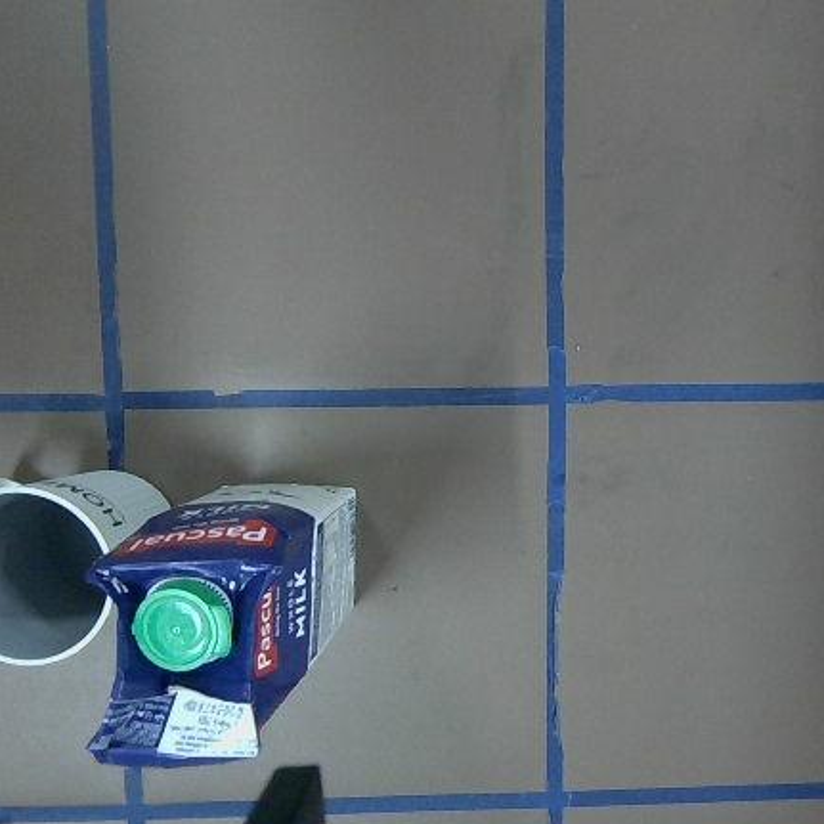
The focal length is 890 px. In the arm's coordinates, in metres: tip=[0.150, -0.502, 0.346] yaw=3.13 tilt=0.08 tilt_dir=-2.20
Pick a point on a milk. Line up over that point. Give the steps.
Milk: pixel (215, 620)
Where the gripper would land: (516, 533)
Offset right in the image ≈ -0.113 m
Offset up in the image ≈ -0.003 m
Image right, in the arm's axes = (cos(yaw), sin(yaw)) = (cos(3.13), sin(3.13)) = (-1.000, 0.012)
Image up, in the arm's axes = (-sin(yaw), cos(yaw)) = (-0.012, -1.000)
Move = offset right × image right + offset up × image up = -0.113 × (-1.000, 0.012) + (-0.003) × (-0.012, -1.000) = (0.113, 0.002) m
Goal = tip + move = (0.150, -0.502) + (0.113, 0.002) = (0.263, -0.500) m
Length of the move = √(0.113² + 0.002²) = 0.113 m
Lined up already (within 0.02 m)? 0.113 ≥ 0.02, so no
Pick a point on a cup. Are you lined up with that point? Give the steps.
Cup: pixel (12, 576)
Where the gripper would land: (516, 533)
Offset right in the image ≈ -0.262 m
Offset up in the image ≈ -0.010 m
Image right, in the arm's axes = (cos(yaw), sin(yaw)) = (cos(3.13), sin(3.13)) = (-1.000, 0.012)
Image up, in the arm's axes = (-sin(yaw), cos(yaw)) = (-0.012, -1.000)
Move = offset right × image right + offset up × image up = -0.262 × (-1.000, 0.012) + (-0.010) × (-0.012, -1.000) = (0.262, 0.007) m
Goal = tip + move = (0.150, -0.502) + (0.262, 0.007) = (0.412, -0.495) m
Length of the move = √(0.262² + 0.007²) = 0.262 m
Lined up (within 0.02 m)? 0.262 ≥ 0.02, so no
